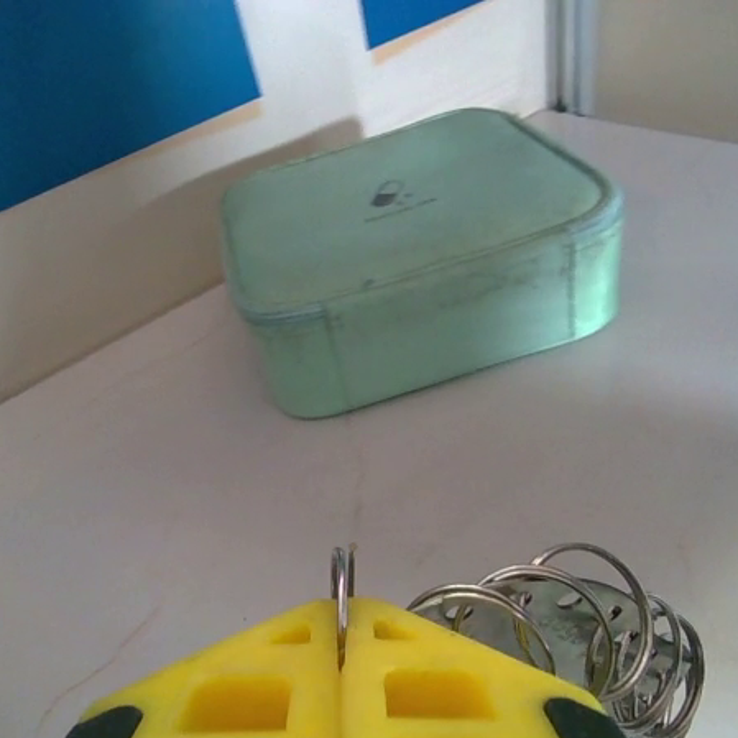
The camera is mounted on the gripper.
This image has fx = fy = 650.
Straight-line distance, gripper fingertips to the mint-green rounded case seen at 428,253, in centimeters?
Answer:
I estimate 32.9 cm.
